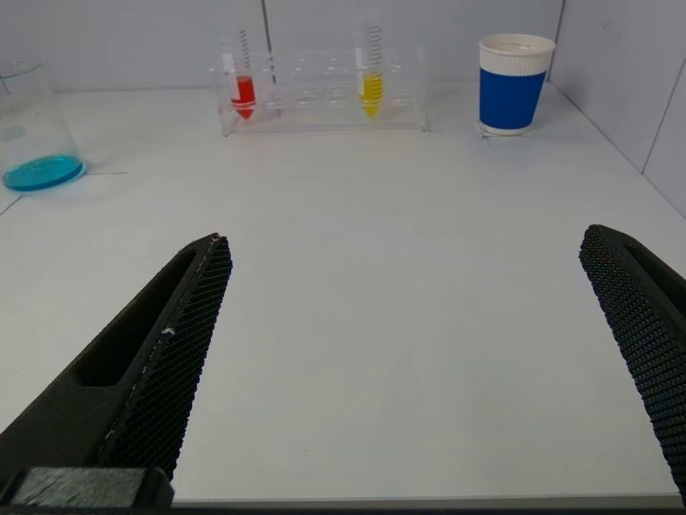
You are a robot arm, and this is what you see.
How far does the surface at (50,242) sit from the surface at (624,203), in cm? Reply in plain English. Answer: Measured in 3D, the distance from the surface at (624,203) to the surface at (50,242) is 48.8 centimeters.
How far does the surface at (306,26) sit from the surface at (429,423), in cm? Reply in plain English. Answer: Measured in 3D, the distance from the surface at (429,423) to the surface at (306,26) is 57.7 centimeters.
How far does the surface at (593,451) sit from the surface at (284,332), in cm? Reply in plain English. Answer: Measured in 3D, the distance from the surface at (284,332) to the surface at (593,451) is 18.4 centimeters.
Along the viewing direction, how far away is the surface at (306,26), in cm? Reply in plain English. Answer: The distance between the lens and the surface at (306,26) is 64.2 centimeters.
